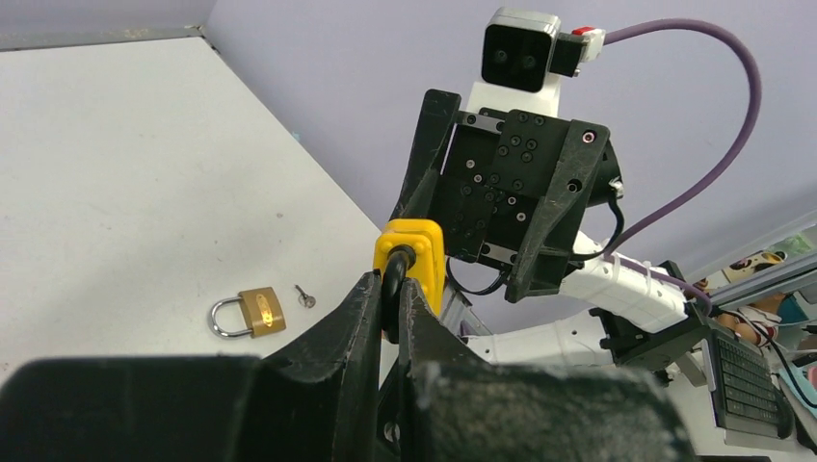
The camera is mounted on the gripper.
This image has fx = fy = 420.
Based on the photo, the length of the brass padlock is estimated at 9.3 centimeters.
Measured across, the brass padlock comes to 6.5 centimeters.
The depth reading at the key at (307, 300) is 66.0 centimeters.
